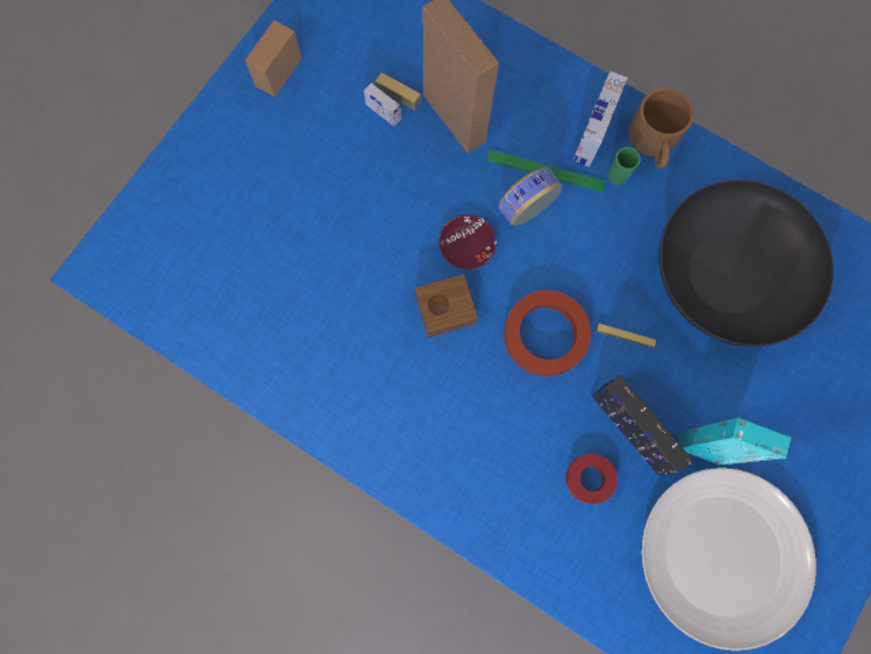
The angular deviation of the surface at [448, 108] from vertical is 0 degrees.
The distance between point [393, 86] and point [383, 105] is 4.4 centimeters.
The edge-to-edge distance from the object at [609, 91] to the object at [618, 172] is 2.5 centimeters.
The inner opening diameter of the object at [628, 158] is 2.9 centimeters.
